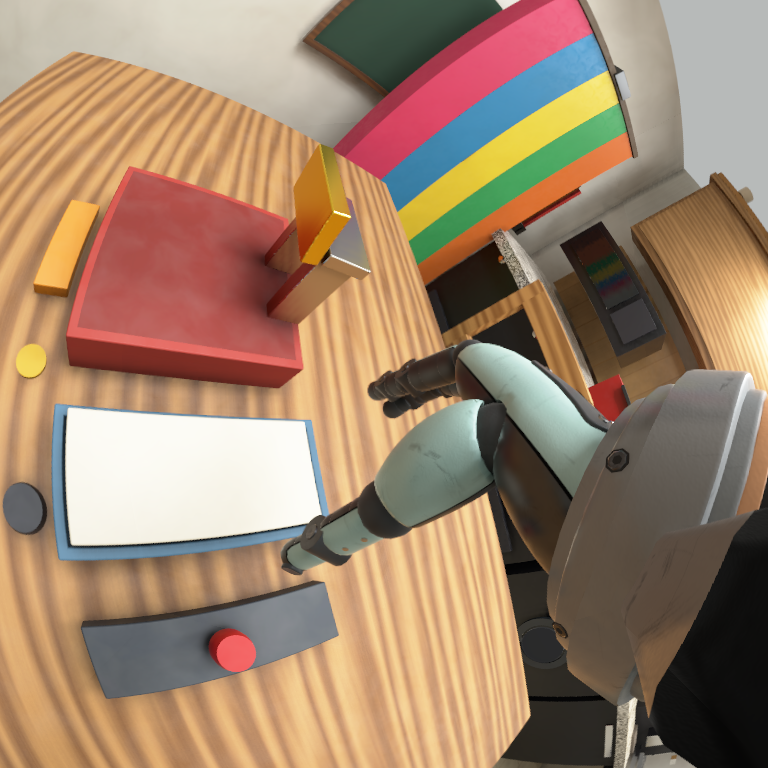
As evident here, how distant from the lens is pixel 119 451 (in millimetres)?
192

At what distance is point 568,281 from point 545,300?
1.758m

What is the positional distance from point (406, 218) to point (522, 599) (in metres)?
1.839

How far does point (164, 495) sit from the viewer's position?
0.207 m

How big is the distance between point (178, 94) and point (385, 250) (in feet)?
2.174

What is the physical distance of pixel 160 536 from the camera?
7.52 inches

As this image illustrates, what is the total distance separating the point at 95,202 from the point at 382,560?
63.7 centimetres

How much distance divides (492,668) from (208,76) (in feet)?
6.609

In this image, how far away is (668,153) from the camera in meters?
1.350

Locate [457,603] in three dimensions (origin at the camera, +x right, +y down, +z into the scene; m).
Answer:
(0.127, 0.378, 0.480)

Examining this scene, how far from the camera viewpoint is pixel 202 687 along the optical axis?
19.1cm

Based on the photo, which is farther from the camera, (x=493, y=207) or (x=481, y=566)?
(x=493, y=207)

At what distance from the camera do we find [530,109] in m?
0.826

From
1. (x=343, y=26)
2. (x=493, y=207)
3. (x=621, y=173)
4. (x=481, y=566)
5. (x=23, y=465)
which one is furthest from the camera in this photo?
(x=621, y=173)

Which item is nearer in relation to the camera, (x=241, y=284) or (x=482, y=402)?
(x=482, y=402)

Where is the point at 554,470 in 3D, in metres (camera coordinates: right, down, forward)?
(0.032, 0.016, 0.055)

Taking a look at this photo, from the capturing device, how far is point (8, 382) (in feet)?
0.556

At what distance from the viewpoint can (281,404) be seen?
1.338 ft

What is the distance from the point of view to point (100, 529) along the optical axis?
159 millimetres

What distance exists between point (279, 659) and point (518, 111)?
4.903ft

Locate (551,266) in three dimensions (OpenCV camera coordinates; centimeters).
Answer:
(133.7, -93.8, 232.3)

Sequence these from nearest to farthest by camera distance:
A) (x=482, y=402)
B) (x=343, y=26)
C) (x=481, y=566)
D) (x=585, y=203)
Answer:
(x=482, y=402) → (x=481, y=566) → (x=343, y=26) → (x=585, y=203)

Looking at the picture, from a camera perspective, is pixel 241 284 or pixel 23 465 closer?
pixel 23 465
